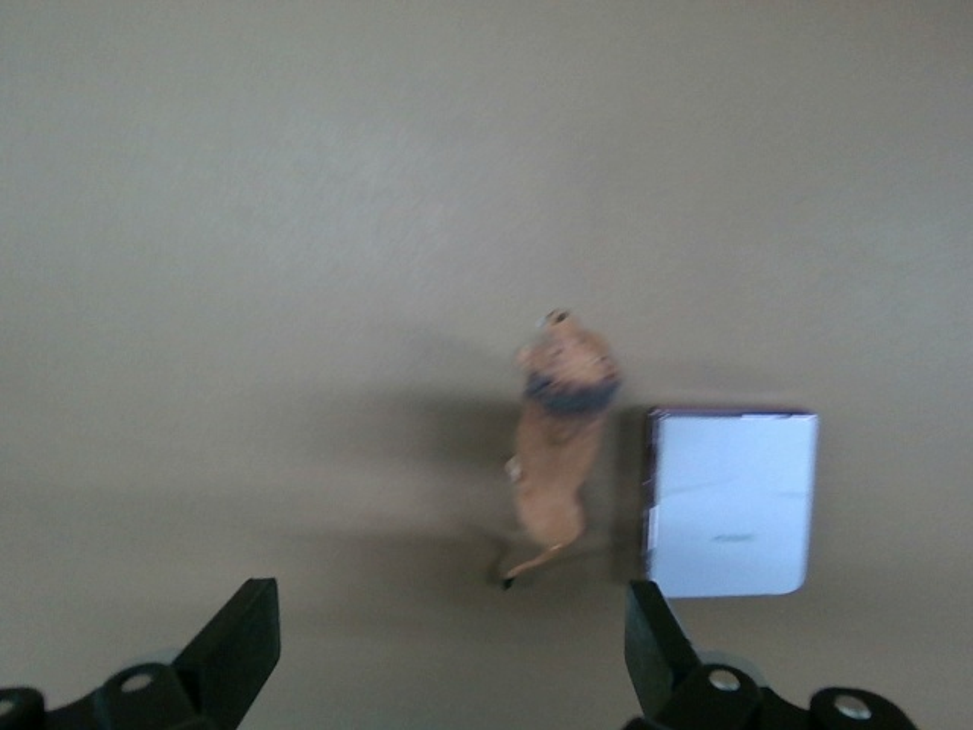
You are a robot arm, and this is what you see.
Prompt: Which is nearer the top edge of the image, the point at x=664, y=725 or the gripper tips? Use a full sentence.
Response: The gripper tips are nearer the top of the image than the point at x=664, y=725.

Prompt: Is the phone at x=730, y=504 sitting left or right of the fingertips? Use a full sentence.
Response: The side of the gripper that the phone at x=730, y=504 is on is the right.

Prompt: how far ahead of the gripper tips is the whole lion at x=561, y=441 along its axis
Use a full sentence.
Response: Depth-wise, along the approach, the whole lion at x=561, y=441 lies in front of the fingers by 5.3 cm.

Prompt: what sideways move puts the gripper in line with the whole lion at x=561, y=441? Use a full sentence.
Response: To be in line with the whole lion at x=561, y=441, the fingertips should slide 3.6 cm to the right.

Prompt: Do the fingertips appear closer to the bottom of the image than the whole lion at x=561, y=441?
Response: Yes.

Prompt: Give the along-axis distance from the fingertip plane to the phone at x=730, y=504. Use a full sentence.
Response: Moving straight along its axis, the tool tip reaches the level of the phone at x=730, y=504 after 10.0 cm.

